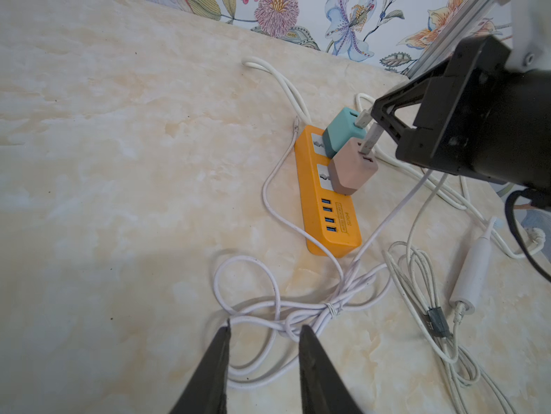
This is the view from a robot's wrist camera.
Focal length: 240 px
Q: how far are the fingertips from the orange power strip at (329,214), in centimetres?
16.8 cm
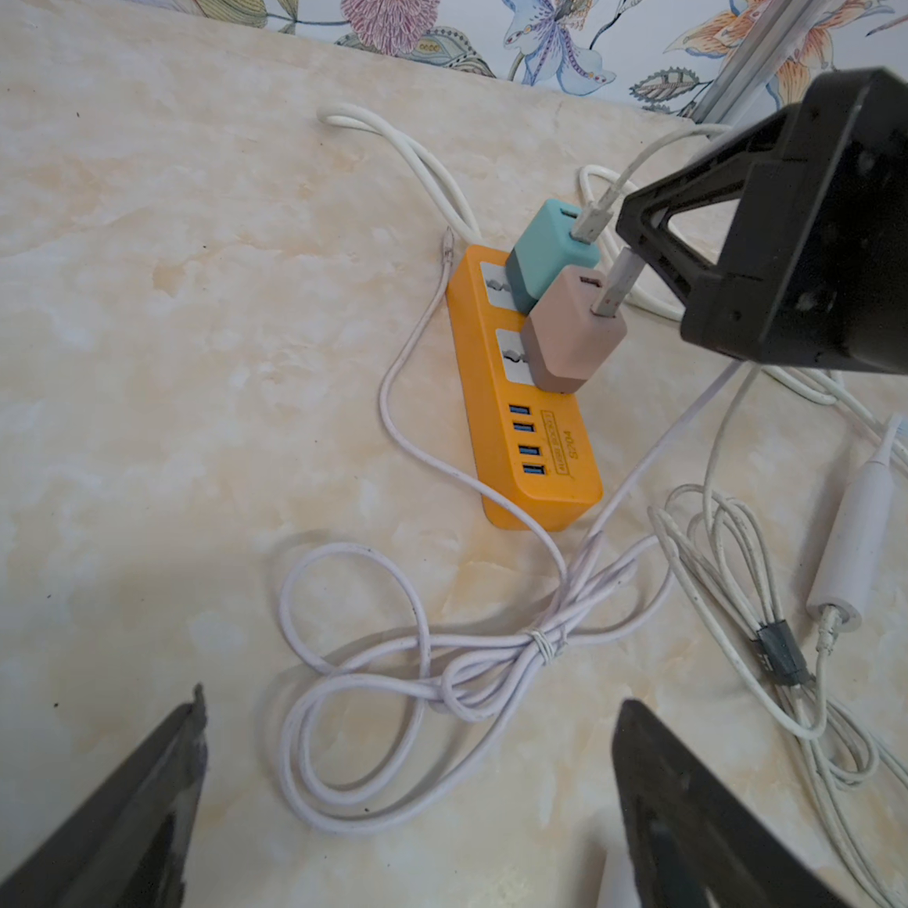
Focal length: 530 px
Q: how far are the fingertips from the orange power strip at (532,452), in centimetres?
16.6 cm
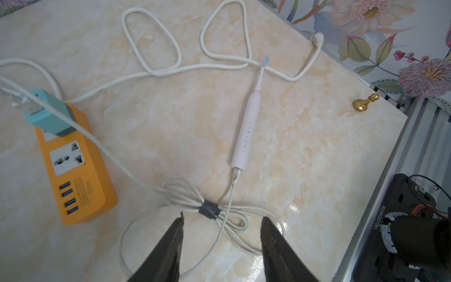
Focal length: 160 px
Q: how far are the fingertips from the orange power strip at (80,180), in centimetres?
21.1 cm
